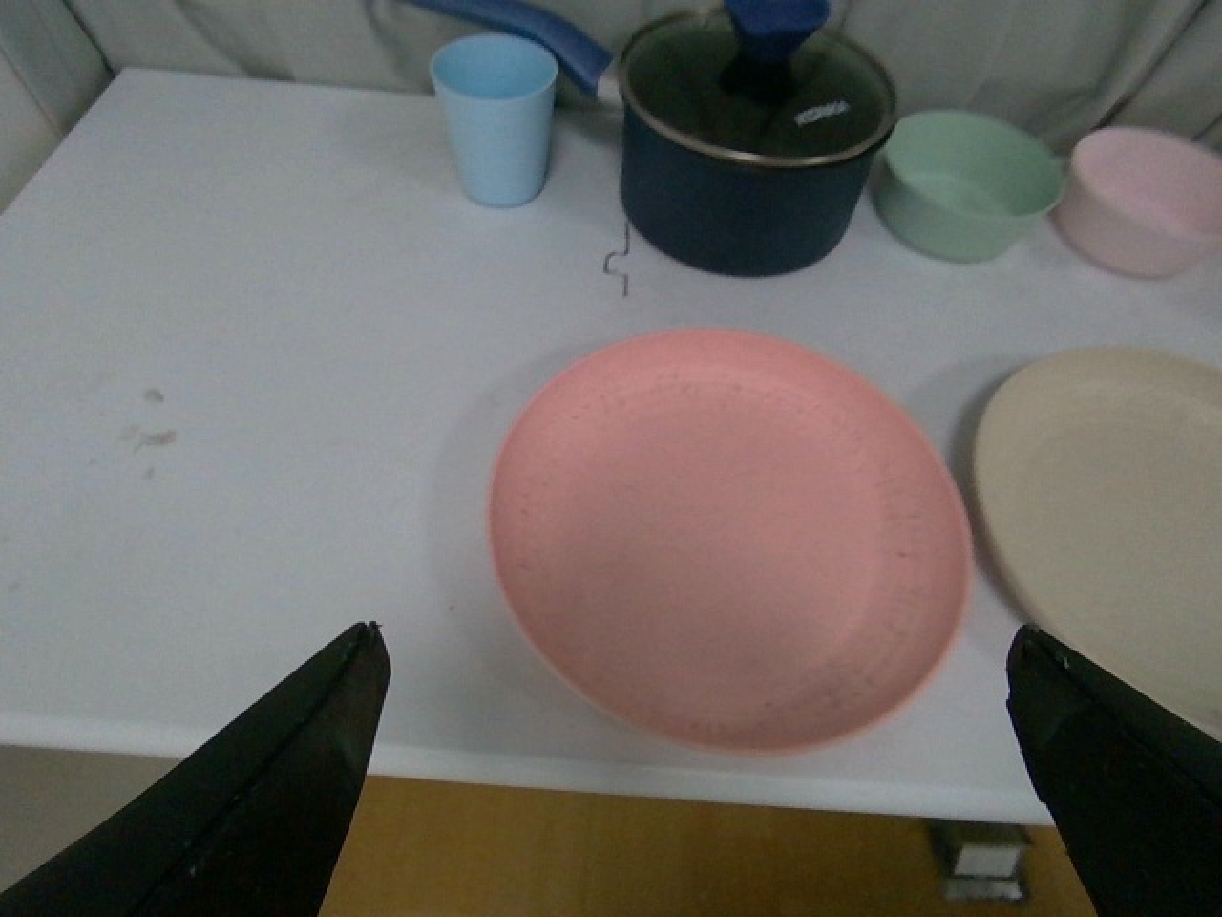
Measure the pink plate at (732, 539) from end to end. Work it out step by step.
Actual size: about 22.1 cm
Endpoints: (506, 441), (951, 639)
Size in pixels = sqrt((951 - 506)^2 + (639 - 441)^2) = 487 px
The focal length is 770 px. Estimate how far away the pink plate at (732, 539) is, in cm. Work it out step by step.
Depth = focal length * actual size / size in pixels = 770 * 22.1 / 487 = 34.9 cm
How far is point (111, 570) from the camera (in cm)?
35.4
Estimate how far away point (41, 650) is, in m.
0.33
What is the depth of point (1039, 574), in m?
0.36
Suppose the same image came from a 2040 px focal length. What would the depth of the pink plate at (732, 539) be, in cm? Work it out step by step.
Depth = focal length * actual size / size in pixels = 2040 * 22.1 / 487 = 92.6 cm
